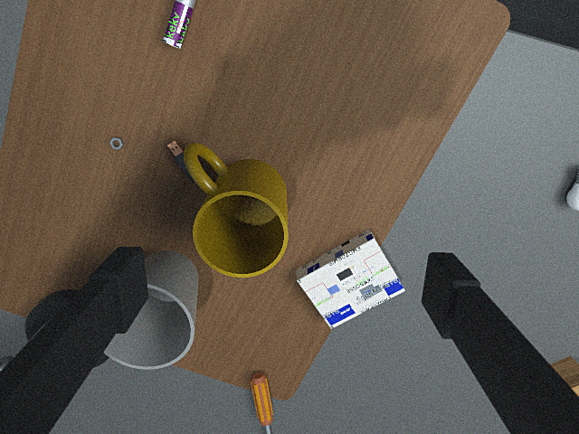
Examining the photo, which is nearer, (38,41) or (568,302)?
(38,41)

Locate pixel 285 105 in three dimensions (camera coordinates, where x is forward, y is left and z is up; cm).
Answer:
(33.8, 0.4, 9.7)

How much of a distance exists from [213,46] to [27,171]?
0.205 metres

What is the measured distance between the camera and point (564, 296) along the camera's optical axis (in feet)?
1.364

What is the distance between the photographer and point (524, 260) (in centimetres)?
39.9

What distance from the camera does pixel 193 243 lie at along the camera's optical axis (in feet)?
1.262

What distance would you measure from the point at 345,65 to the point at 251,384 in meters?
0.345

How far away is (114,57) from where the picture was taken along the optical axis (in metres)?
0.322

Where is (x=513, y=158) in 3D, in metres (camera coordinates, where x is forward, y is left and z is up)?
(0.360, -0.206, 0.054)

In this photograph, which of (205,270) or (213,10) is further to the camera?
(205,270)

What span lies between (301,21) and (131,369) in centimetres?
40.0

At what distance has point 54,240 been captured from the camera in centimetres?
38.1

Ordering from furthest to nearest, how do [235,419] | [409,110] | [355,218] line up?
[235,419] > [355,218] > [409,110]

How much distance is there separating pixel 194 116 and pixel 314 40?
11.9 centimetres

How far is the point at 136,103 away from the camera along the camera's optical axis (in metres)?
0.336

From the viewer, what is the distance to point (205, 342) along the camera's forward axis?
0.428 m

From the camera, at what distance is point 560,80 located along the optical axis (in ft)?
1.102
